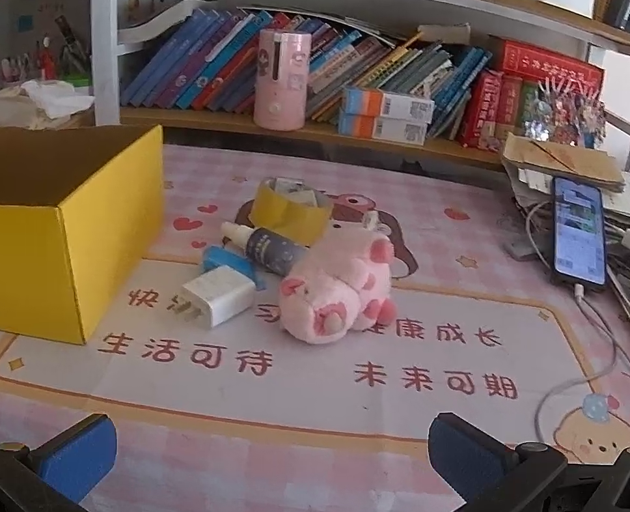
Does the gap between the lens and the spot at (240,318) exceed 20 cm?
[1] No
[2] Yes
-> [2]
What's the depth of the spot at (233,495) in this frame?
[1] 94.3 cm
[2] 25.4 cm
[3] 49.0 cm
[4] 13.2 cm
-> [2]
Please tell me the depth of the spot at (629,23) as seen from the camera.
[1] 31.4 cm
[2] 62.7 cm
-> [2]
Camera-to-spot at (524,372) range?
[1] 20.4 cm
[2] 38.0 cm
-> [2]
